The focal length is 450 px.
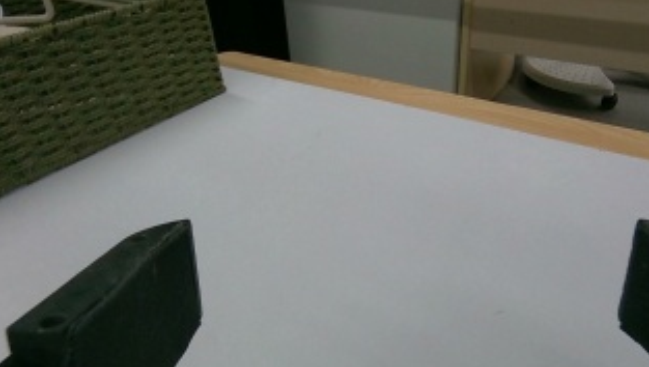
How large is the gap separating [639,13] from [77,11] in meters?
1.279

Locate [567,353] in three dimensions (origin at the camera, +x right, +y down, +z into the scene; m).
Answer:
(0.129, 0.090, 0.223)

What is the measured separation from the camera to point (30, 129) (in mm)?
421

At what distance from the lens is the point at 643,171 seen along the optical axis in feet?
1.131

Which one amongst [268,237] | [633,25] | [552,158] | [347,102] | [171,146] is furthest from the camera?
[633,25]

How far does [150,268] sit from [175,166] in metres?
0.375

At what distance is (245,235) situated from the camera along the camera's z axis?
338mm

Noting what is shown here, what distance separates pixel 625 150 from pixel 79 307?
474 mm

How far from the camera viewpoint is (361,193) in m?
0.367

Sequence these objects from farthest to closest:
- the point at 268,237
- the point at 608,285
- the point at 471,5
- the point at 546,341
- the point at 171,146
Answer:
the point at 471,5, the point at 171,146, the point at 268,237, the point at 608,285, the point at 546,341

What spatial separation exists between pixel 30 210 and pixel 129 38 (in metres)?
0.188

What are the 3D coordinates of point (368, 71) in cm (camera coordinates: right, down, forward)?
(16.9, -42.1, 171.6)

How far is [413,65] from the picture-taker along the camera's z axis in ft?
5.240

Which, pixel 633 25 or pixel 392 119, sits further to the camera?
pixel 633 25

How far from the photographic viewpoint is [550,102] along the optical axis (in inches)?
69.27

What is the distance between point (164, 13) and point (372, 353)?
41.2 cm

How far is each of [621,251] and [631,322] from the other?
9.18 inches

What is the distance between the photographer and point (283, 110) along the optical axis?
0.515m

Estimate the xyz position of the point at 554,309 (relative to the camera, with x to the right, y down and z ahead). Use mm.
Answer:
(134, 74, 247)

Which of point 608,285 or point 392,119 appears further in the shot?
point 392,119

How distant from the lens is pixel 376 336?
0.249 m

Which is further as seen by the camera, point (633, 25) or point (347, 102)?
point (633, 25)

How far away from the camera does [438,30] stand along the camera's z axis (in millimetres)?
1479
